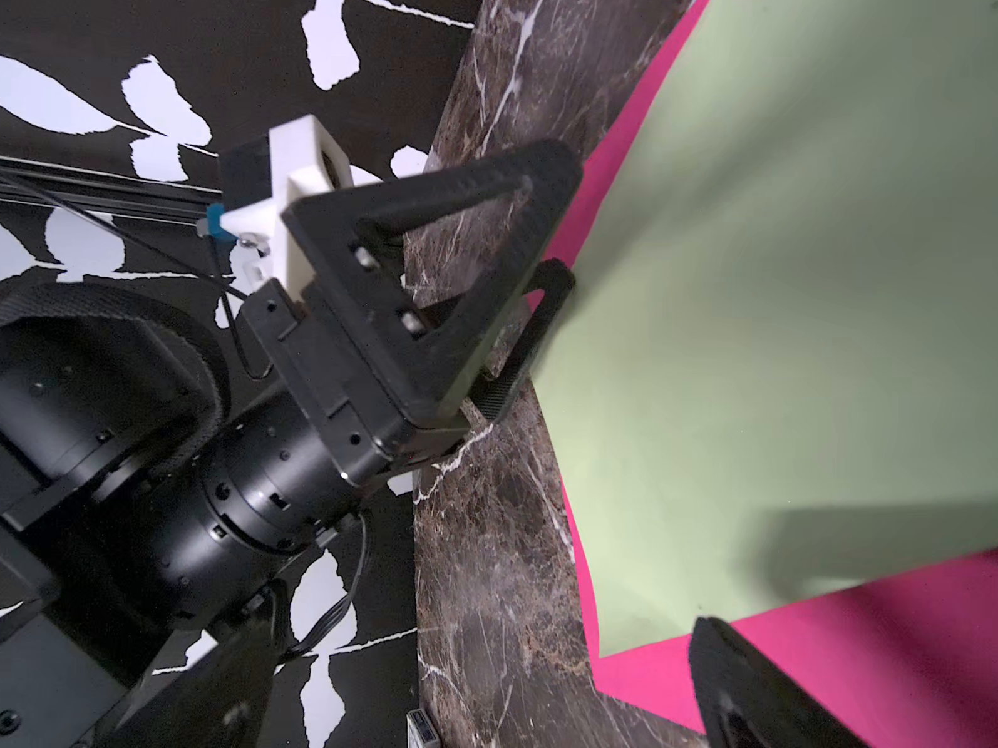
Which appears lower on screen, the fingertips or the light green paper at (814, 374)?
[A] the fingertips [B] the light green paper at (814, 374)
A
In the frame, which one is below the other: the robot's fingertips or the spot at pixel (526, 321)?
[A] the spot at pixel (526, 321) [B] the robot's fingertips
B
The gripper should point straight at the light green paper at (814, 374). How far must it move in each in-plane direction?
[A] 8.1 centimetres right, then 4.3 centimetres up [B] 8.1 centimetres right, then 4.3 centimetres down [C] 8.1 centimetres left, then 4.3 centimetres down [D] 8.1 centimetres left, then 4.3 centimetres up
A
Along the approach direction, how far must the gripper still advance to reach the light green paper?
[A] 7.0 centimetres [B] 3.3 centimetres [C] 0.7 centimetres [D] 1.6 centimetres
B
